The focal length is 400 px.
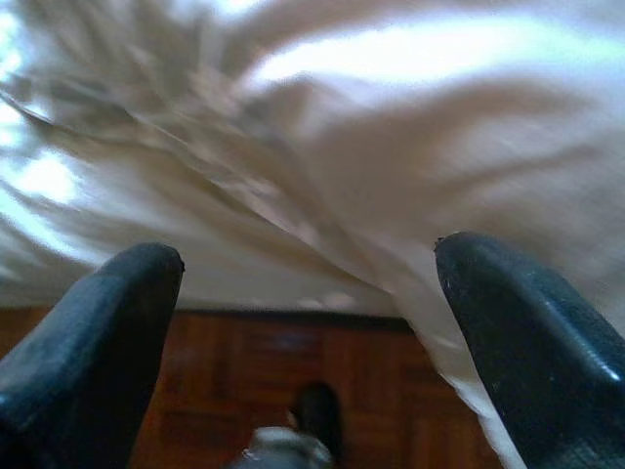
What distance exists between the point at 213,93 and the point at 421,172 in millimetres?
99

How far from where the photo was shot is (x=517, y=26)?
101mm

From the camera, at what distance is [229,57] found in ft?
0.47

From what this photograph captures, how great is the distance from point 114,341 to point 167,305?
2.9 cm

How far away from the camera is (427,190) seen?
121mm

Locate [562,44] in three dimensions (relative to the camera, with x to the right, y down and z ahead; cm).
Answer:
(6.4, -4.7, 9.9)

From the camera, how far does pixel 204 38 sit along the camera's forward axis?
14.8 cm

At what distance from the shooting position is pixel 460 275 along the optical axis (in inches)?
3.57

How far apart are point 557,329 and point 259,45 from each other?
0.12 metres

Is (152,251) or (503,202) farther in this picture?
(503,202)

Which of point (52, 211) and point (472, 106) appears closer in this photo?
point (472, 106)

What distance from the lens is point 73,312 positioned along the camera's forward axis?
6.4 cm

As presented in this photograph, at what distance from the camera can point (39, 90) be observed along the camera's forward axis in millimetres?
264

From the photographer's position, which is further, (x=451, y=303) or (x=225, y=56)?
(x=225, y=56)

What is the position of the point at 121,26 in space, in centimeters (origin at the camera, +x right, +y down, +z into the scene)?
(-8.7, -9.4, 18.0)

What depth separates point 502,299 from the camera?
0.07m
